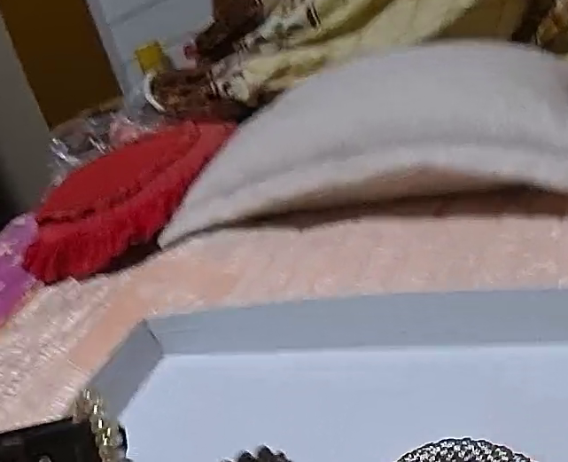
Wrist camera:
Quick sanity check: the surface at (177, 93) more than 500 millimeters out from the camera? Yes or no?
Yes.

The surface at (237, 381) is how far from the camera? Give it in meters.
The depth is 0.312 meters.

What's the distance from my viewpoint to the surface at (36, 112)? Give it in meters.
1.579 meters.

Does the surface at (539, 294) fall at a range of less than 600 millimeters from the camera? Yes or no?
Yes.

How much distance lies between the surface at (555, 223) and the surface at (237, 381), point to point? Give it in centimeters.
It's about 24.4 centimeters.

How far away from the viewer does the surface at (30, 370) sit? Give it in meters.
It's 0.447 meters away.

